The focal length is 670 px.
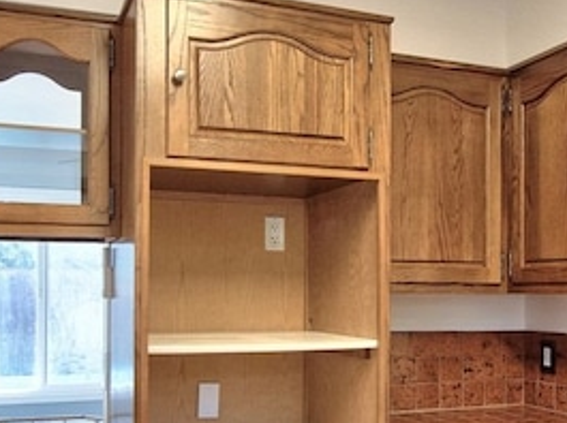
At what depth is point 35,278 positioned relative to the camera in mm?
4287

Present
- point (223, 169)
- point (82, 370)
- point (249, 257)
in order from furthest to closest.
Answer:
point (82, 370), point (249, 257), point (223, 169)

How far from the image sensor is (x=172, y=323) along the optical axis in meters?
2.10

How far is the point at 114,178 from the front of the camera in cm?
196

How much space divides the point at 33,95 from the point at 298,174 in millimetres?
792

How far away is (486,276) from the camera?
2.35 meters

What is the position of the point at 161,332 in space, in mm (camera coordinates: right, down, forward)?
(-381, 383, 2075)

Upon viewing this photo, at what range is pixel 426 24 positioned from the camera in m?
2.43

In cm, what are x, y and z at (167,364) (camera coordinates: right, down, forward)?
(-37, 49, 209)

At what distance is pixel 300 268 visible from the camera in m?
2.28

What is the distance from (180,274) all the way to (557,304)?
1.43 m

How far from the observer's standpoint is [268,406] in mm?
2199

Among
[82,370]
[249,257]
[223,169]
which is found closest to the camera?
[223,169]

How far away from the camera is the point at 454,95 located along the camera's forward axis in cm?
241

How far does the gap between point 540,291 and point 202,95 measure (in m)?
1.32

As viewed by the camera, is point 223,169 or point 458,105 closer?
point 223,169

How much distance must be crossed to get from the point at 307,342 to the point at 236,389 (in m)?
0.46

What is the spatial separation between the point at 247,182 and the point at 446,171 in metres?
0.74

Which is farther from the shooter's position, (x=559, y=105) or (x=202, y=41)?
(x=559, y=105)

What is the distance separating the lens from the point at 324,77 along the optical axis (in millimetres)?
1877

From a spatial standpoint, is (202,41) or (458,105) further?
(458,105)

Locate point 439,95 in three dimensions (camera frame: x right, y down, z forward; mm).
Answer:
(537, -389, 2383)

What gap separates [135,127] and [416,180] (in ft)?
3.32
